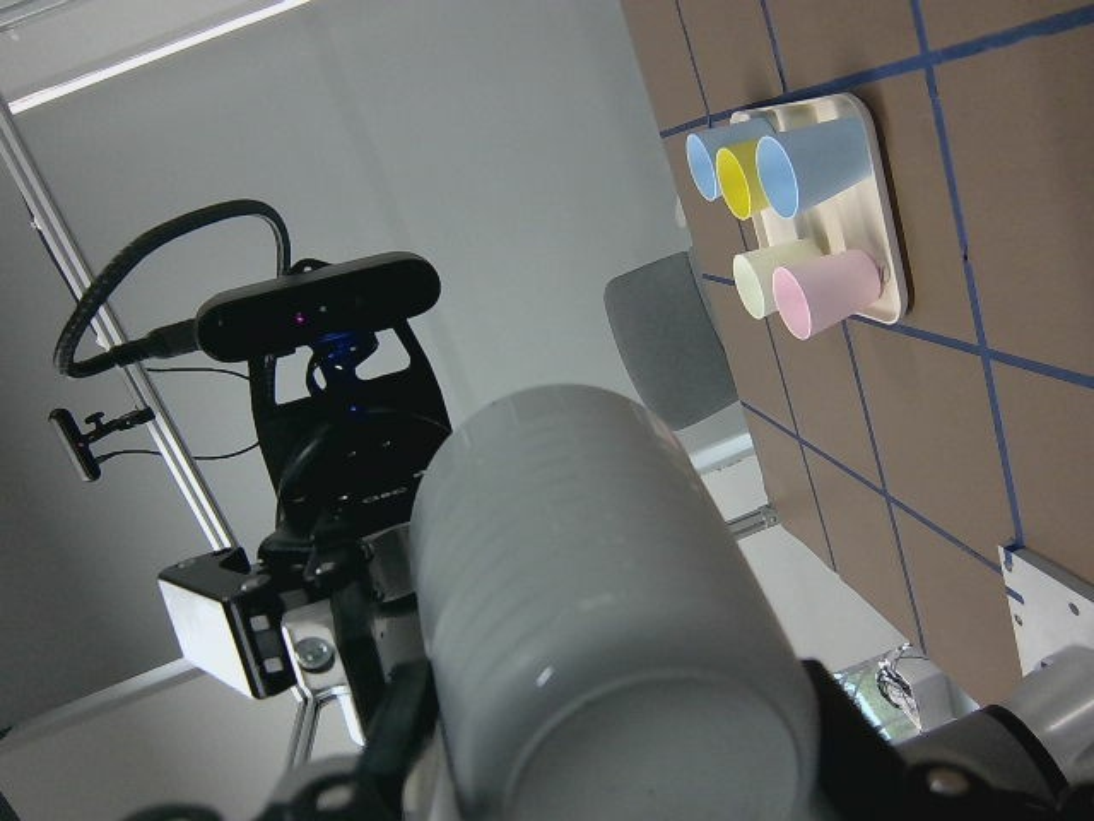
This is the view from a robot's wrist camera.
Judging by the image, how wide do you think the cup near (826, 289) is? ~6 centimetres
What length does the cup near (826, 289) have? ~10 centimetres
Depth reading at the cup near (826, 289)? ~76 centimetres
